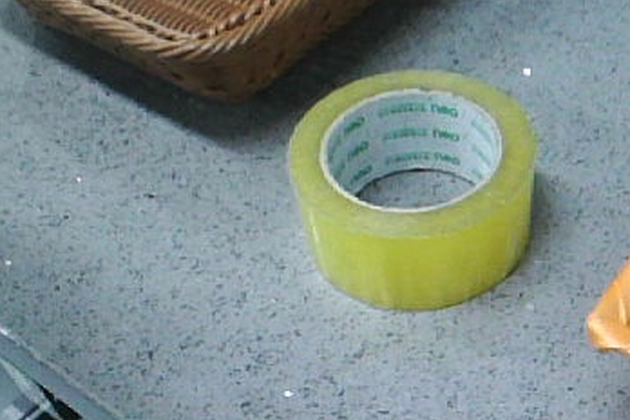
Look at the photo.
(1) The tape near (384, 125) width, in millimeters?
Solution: 102
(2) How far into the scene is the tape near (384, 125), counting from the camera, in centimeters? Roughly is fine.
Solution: 44
